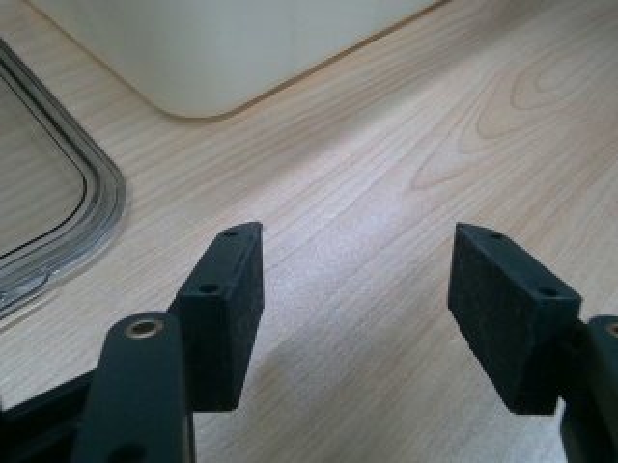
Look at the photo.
Checking: how far is the point at <578, 186> from my camera right now? Measure in m. Reply in plain English.
Estimated at 0.160 m.
Determine the distance from the point at <194, 332> to the point at <234, 72>. Measure in m. Reply in plain English.
About 0.121 m, straight-line.
Please estimate how far the point at <404, 247> lies from the point at <263, 207>. Measure in m. Reply in plain English.
I get 0.051 m.
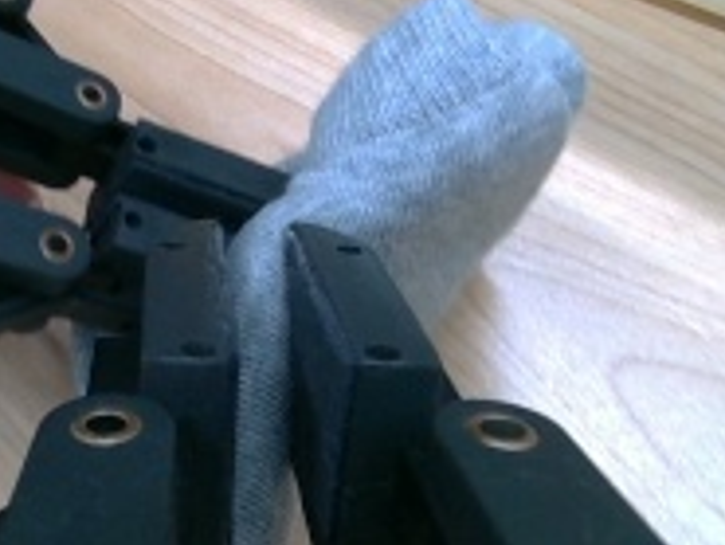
Checking: how far is the point at <60, 33> from my camera right now? Measure in m. Reply in plain English.
Estimated at 0.205 m.
Determine the distance from the point at <456, 80> to the point at <193, 252>. Measure in m. Reply in plain English.
About 0.034 m, straight-line.
Please estimate how far the point at <550, 390> lies from the point at <209, 511>. Measure in m. Reply in plain English.
I get 0.087 m.
